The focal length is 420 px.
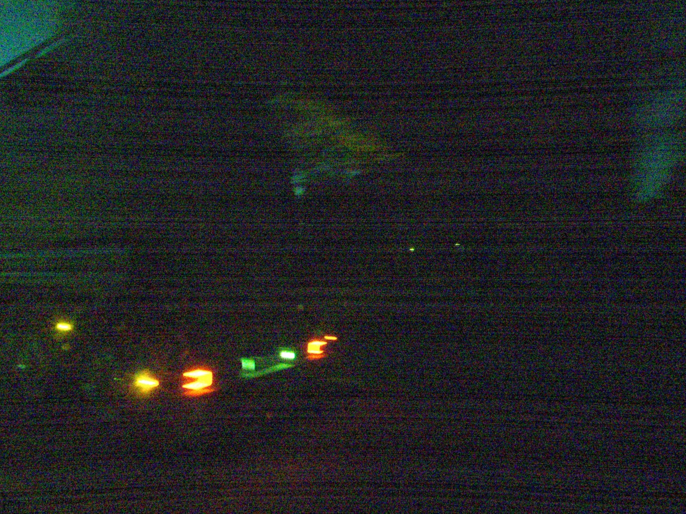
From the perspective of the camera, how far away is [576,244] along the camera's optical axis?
3692cm

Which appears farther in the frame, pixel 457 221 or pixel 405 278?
pixel 457 221

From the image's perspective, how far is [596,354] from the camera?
7.40 m

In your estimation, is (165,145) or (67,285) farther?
(67,285)

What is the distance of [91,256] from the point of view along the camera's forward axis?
376 centimetres

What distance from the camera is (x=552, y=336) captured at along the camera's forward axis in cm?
975

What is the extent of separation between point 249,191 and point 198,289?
89 centimetres

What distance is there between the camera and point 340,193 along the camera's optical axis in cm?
2467

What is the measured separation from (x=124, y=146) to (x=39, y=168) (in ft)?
4.48

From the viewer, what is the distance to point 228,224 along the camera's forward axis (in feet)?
10.3

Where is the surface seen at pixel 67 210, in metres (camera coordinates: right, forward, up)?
(-2.70, 4.06, 0.44)

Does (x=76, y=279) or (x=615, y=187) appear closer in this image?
(x=76, y=279)

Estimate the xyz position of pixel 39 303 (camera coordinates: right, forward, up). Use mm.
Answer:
(-3333, 4508, -487)

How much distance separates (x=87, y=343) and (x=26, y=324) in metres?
1.22

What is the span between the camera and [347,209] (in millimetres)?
25974

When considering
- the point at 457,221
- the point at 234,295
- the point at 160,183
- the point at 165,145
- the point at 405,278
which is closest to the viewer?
the point at 234,295

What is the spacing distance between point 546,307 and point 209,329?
29.2ft

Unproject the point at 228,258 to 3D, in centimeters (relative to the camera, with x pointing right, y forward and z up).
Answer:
(-84, 308, -2)

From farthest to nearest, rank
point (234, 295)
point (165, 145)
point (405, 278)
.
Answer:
point (405, 278) > point (165, 145) > point (234, 295)

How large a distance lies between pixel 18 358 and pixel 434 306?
9090mm

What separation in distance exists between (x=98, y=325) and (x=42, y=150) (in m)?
1.80

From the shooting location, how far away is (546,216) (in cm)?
1002

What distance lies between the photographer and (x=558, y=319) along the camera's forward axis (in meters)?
8.16
